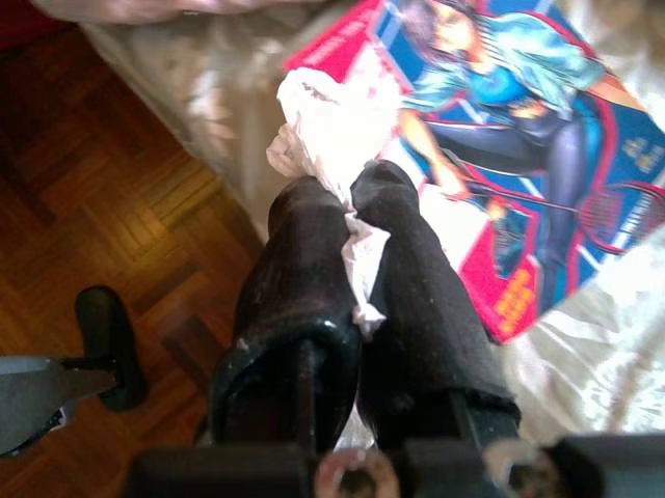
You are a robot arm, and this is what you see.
How much distance separates the camera from the spot at x=503, y=259? No need to be exact. Tell me briefly.
Somewhere near 25 centimeters.
Estimate the true distance between the spot at x=106, y=154 and the spot at x=508, y=102. No need to be exact. Tell me briefly.
Best guess: 65 centimeters.
Which of the two, the spot at x=29, y=481 or the spot at x=590, y=116, is further from the camera? Tell me briefly.
The spot at x=29, y=481 is deeper.
Depth check: which is nearer the camera, the spot at x=508, y=102 or the spot at x=181, y=109? Tell me briefly.
The spot at x=508, y=102, it seems.
How far away from the viewer does the spot at x=238, y=104 sit? No need to be exact. Tell me briefly.
Somewhere near 27 centimeters.
Range to the spot at x=106, y=154? No need to be exact. Tell me briefly.
The spot at x=106, y=154 sits about 69 centimeters away.
